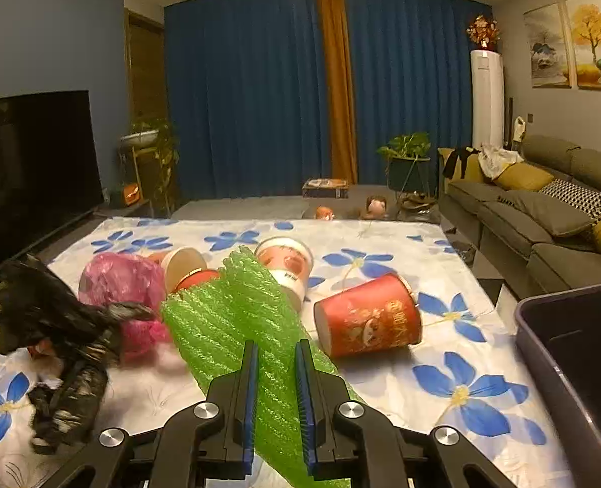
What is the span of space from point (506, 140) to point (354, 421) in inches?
141.01

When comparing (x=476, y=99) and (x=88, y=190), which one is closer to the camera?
(x=88, y=190)

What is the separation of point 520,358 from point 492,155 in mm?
2602

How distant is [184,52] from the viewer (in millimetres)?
2816

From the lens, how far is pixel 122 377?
9.49 inches

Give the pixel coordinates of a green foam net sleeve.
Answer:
(243, 310)

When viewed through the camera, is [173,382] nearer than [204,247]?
Yes

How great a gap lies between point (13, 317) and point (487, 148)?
300.4 centimetres

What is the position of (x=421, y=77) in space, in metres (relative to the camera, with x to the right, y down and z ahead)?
(1.299, -1.782, 2.788)

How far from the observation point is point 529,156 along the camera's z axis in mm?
2124

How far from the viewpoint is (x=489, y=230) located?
1.701m

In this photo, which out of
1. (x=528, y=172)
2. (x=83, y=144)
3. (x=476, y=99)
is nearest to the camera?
(x=83, y=144)

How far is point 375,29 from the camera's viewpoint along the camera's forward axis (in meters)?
2.627

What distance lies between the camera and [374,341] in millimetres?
253

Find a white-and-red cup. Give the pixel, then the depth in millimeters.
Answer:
(288, 264), 330 millimeters

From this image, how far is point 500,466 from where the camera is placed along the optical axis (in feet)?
0.476

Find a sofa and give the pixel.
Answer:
(580, 219)

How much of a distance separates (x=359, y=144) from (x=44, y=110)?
2835 mm

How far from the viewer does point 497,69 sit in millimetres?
2314

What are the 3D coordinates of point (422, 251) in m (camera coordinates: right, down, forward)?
(0.198, 0.009, 0.480)
